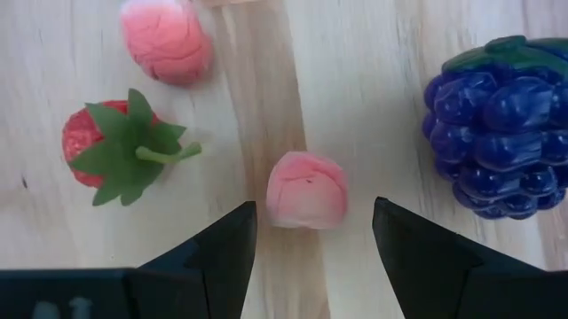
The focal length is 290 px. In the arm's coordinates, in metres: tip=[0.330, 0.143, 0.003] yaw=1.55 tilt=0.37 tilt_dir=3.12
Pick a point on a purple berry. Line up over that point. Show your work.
Purple berry: at (497, 133)
Where the gripper would land: (313, 212)
Error right in the image ≈ 0.048 m
Error up in the image ≈ 0.026 m
Image right, in the arm's axes = (cos(yaw), sin(yaw)) = (cos(1.55), sin(1.55)) = (0.021, 1.000)
Image up, in the arm's axes = (-sin(yaw), cos(yaw)) = (-1.000, 0.021)
Move = error right × image right + error up × image up = 0.048 × (0.021, 1.000) + 0.026 × (-1.000, 0.021) = (-0.025, 0.049) m
Goal = tip + move = (0.330, 0.143) + (-0.025, 0.049) = (0.305, 0.192) m
Distance to move = √((-0.025)² + 0.049²) = 0.055 m
Lined up before the move (within 0.02 m)? 0.055 ≥ 0.02, so no
